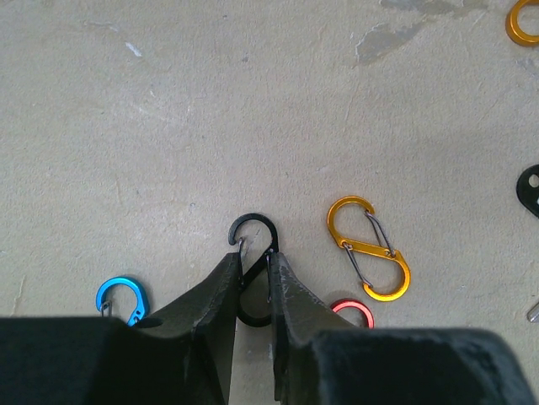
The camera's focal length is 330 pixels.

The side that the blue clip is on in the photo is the left.
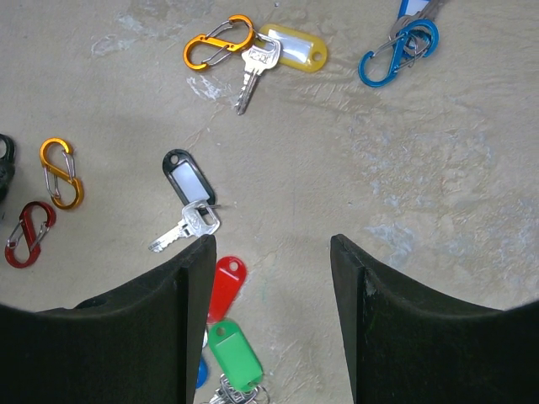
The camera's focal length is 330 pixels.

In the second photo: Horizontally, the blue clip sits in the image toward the right.
